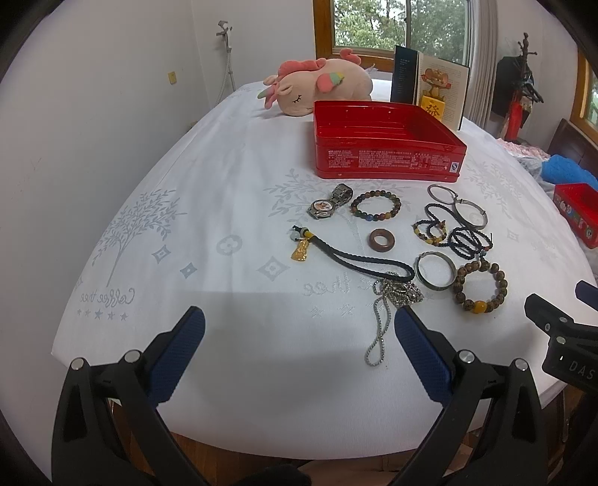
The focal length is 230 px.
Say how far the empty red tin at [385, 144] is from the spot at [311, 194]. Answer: As the crow flies, the empty red tin at [385, 144] to the spot at [311, 194] is 0.129 m.
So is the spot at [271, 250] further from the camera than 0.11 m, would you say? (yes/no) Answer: yes
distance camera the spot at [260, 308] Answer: The distance between the lens and the spot at [260, 308] is 0.211 m.
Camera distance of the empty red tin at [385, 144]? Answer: Looking through the camera, the empty red tin at [385, 144] is about 0.285 m away.
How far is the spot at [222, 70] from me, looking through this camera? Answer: The distance between the camera and the spot at [222, 70] comes out to 1.425 m.
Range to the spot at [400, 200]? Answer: The spot at [400, 200] is at a depth of 0.294 m.
